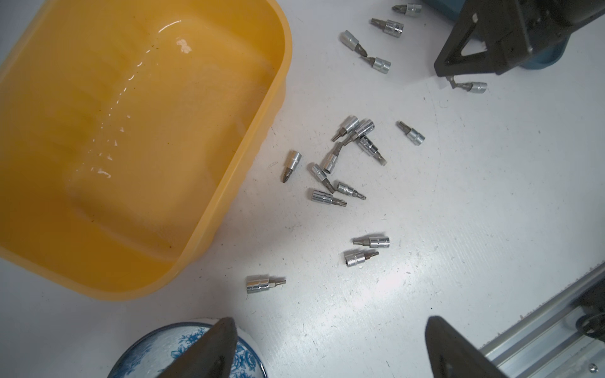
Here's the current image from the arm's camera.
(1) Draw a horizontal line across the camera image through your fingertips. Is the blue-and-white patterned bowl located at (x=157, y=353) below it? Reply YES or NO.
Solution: YES
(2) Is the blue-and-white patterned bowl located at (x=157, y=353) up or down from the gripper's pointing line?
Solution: down
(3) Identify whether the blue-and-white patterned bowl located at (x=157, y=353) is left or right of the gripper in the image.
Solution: left
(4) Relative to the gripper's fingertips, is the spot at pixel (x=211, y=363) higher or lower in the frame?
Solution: lower
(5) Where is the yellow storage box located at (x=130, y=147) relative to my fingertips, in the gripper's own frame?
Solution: 0.181 metres to the left, then 0.033 metres up, then 0.146 metres forward
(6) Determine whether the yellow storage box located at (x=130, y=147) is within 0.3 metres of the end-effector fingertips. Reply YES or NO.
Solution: YES
